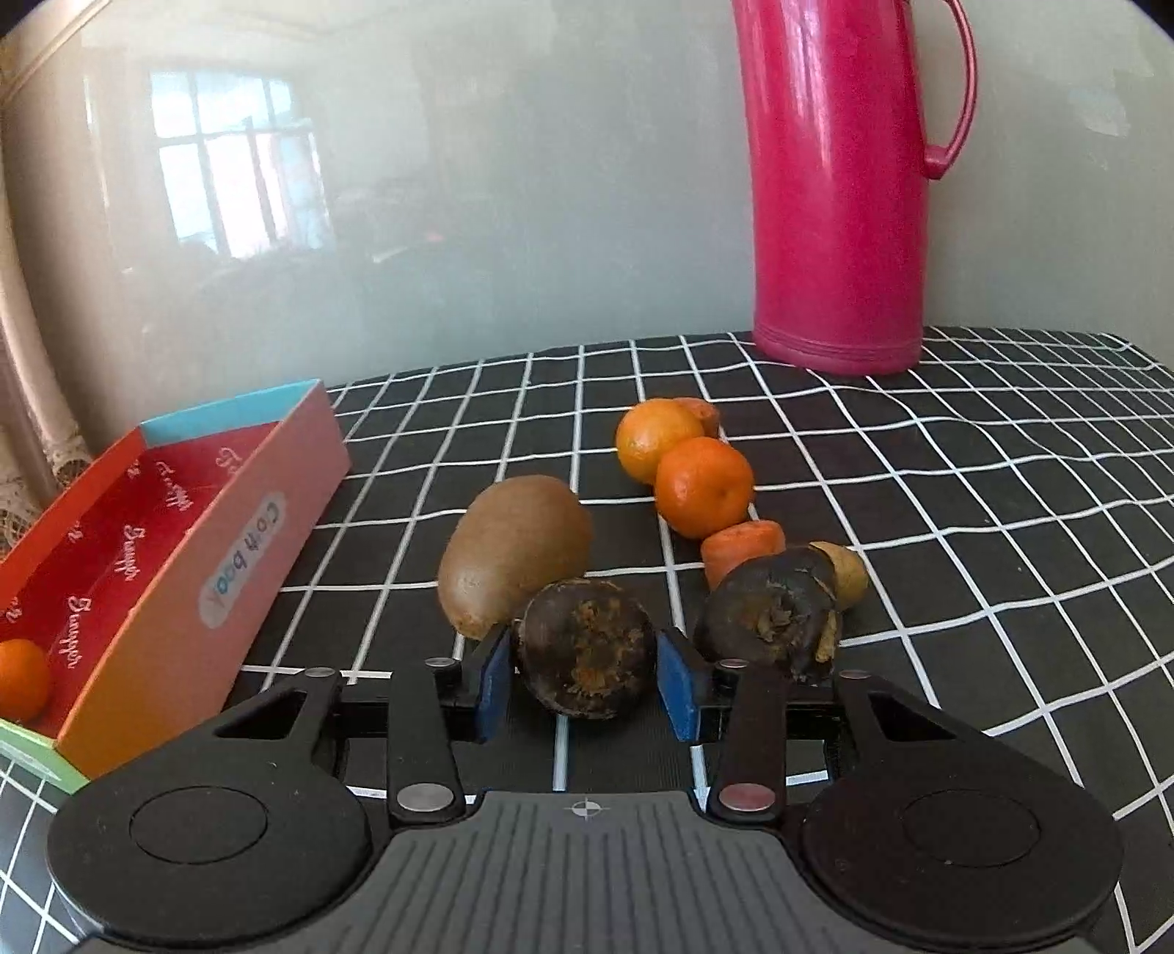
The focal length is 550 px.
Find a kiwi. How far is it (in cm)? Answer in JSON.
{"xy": [523, 534], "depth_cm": 16.7}
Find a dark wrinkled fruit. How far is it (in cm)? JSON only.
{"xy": [585, 637], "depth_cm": 13.7}
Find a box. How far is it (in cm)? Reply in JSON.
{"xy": [161, 657], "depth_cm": 13.6}
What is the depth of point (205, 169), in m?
0.338
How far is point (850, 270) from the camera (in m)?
0.297
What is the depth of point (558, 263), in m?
0.402
